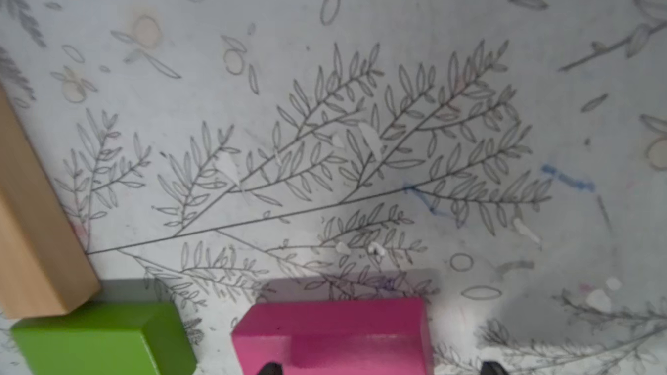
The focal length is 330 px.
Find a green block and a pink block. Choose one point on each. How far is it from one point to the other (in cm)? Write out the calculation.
Green block: at (113, 348), depth ≈ 11.5 cm
Pink block: at (351, 350), depth ≈ 9.5 cm
Gap in the image plane ≈ 8.5 cm
Depth gap = 11.5 − 9.5 = 2.0 cm
Total distance = √(gap in the image plane² + depth gap²) = √(8.5² + 2.0²) = 8.7 cm
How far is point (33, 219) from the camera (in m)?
0.110
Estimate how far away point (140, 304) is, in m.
0.124
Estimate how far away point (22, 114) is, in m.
0.109
